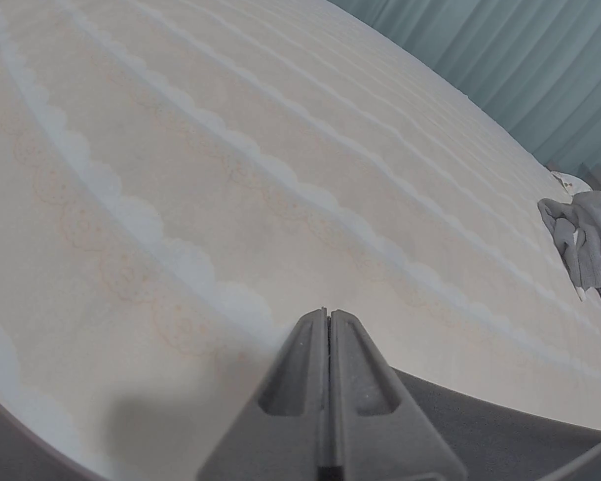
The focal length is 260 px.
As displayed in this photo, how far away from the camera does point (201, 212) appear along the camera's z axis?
0.116 m

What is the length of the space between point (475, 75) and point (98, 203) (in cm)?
157.7

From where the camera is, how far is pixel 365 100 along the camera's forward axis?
26.4 centimetres

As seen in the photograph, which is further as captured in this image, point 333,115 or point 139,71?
point 333,115

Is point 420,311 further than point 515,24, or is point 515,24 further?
point 515,24

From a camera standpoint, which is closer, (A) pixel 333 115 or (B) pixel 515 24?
(A) pixel 333 115

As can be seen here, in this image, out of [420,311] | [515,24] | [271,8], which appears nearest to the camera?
[420,311]

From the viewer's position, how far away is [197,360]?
0.087 m

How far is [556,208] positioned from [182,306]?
58.0cm

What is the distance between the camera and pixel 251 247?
0.386 ft

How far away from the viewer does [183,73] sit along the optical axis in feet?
0.525

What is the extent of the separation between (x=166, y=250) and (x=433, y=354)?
0.139m

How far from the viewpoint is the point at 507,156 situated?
483 mm

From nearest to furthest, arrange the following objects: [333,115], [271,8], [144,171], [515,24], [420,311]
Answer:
[144,171] < [420,311] < [333,115] < [271,8] < [515,24]

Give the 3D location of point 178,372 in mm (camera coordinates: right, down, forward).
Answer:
(-42, 46, 83)

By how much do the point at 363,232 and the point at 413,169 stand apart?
0.113 metres

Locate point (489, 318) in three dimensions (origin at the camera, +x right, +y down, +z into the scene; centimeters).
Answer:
(13.1, 6.2, 15.4)

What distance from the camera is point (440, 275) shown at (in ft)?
0.515

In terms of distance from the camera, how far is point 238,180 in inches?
5.25

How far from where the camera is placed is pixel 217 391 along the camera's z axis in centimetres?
8.4

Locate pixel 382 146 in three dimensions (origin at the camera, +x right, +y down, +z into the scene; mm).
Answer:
(75, -85, 216)

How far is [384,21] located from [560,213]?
1329 millimetres

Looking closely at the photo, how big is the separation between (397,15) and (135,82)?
148.1 cm
